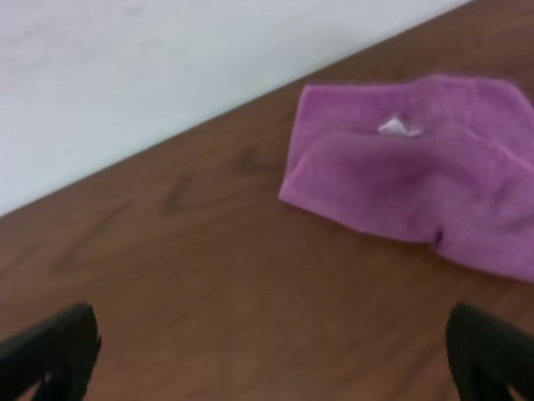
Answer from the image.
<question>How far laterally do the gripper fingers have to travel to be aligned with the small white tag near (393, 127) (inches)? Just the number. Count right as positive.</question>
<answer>+4.3</answer>
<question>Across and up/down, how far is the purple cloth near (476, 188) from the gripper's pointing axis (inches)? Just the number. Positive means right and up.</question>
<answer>(+6.5, -1.5)</answer>
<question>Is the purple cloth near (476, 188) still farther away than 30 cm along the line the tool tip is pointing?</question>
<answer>No</answer>
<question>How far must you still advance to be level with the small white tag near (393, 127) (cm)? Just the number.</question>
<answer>24.5</answer>
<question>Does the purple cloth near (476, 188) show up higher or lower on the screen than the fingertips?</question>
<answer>Higher</answer>
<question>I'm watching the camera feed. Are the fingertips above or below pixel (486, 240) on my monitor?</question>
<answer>Below</answer>
